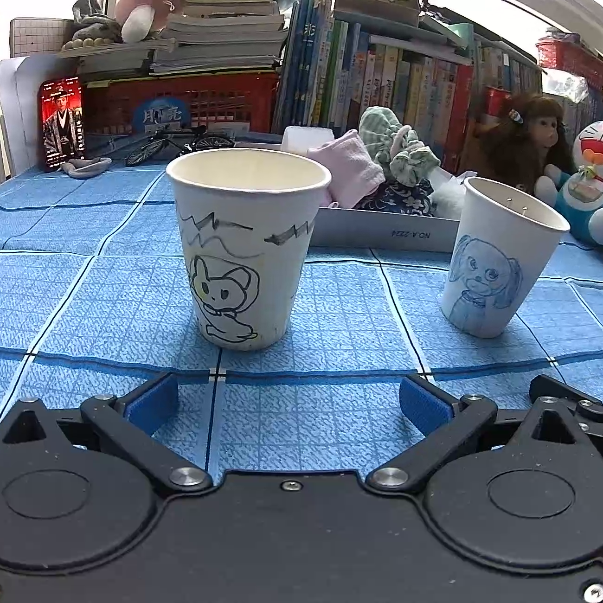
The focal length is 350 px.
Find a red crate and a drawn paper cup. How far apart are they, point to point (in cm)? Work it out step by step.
Red crate: at (223, 91), depth ≈ 48.7 cm
Drawn paper cup: at (242, 246), depth ≈ 13.8 cm
Offset in the image plane ≈ 32.0 cm
Depth offset = 48.7 − 13.8 = 34.9 cm
Total distance = √(offset in the image plane² + depth offset²) = √(32.0² + 34.9²) = 47.3 cm
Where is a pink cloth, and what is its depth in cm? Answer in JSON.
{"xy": [350, 165], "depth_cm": 28.7}
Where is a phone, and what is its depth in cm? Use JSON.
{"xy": [61, 123], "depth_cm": 41.7}
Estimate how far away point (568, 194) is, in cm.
42.1
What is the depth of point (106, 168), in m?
0.396
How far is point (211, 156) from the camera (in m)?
0.172
